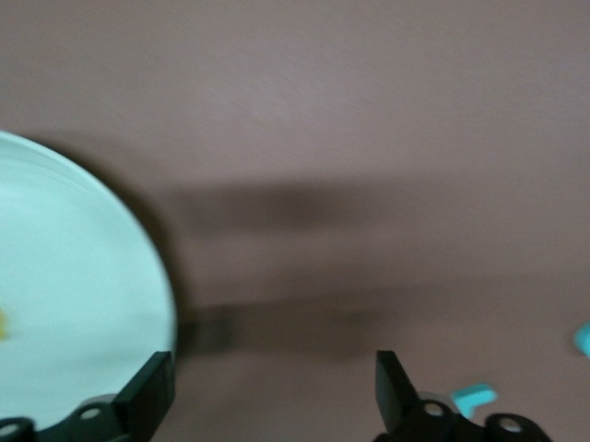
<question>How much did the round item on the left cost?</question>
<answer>The photo can't show that.</answer>
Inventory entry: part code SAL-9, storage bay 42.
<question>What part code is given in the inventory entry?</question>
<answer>SAL-9</answer>
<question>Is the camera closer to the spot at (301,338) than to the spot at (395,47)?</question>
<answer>no</answer>
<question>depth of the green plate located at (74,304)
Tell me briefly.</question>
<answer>The camera is 211 millimetres from the green plate located at (74,304).</answer>
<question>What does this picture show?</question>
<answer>A gripper's two black fingers are over a brownish surface, with a pale green round plate-like object at the left and small bright blue pieces at the lower right.</answer>
